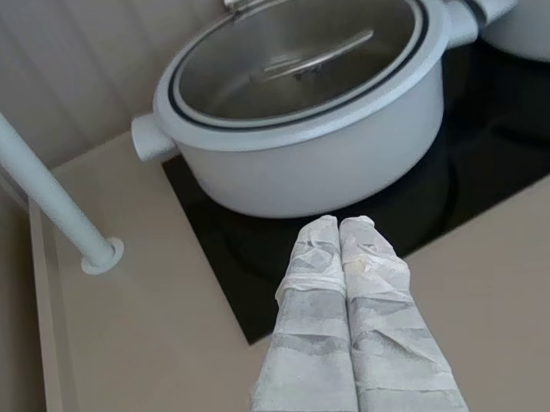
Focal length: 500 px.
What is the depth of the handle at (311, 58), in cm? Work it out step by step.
Actual size ≈ 17.0 cm
Edges: (254, 80), (372, 36)
Size in the image = √((372 − 254)² + (80 − 36)²) = 126 px
Distance from the camera = focal length × actual size / size in the image = 500 × 17.0 / 126 = 67.5 cm
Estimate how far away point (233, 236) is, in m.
0.579
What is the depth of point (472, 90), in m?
0.631
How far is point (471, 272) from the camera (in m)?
0.467
